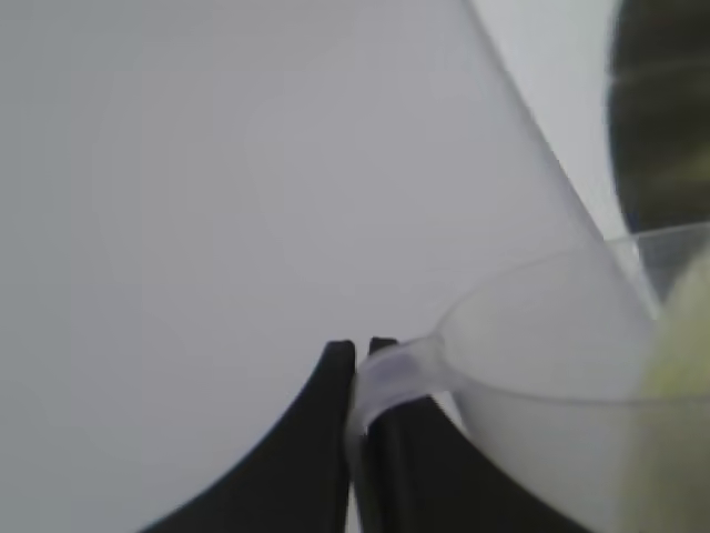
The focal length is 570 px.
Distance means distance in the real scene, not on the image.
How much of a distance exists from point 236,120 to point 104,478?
0.20 m

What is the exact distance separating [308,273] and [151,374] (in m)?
0.10

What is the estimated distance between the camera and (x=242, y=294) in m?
0.32

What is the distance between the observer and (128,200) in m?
0.32

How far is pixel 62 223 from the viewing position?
31.2 centimetres

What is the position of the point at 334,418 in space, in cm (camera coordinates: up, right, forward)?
(-2.6, -0.4, 8.9)

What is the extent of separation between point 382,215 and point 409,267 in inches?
1.29

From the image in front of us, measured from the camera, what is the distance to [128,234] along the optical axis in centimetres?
31.4

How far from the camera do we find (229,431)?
31.1cm

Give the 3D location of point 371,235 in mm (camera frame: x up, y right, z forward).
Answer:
(9, 5, 323)

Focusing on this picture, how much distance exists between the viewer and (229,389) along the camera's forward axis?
312 mm

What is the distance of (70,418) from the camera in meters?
0.31

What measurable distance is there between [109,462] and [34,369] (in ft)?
0.21

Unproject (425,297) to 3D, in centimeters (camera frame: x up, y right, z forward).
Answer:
(-2.5, 3.6, 32.2)

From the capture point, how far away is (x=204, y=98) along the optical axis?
322mm

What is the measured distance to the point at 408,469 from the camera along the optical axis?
7.5 centimetres

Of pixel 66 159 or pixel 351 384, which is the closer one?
pixel 351 384

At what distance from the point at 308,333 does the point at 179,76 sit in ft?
0.53

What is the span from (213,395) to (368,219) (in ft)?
0.42

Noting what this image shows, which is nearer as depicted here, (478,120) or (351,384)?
(351,384)
